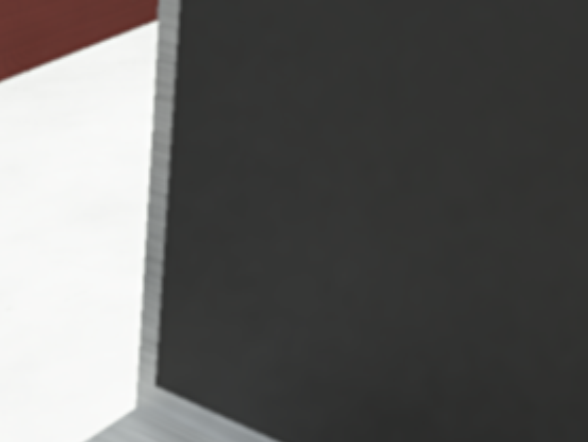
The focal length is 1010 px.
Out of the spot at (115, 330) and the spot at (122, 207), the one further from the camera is the spot at (122, 207).
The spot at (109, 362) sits 0.389 meters from the camera.
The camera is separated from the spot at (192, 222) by 0.314 meters.
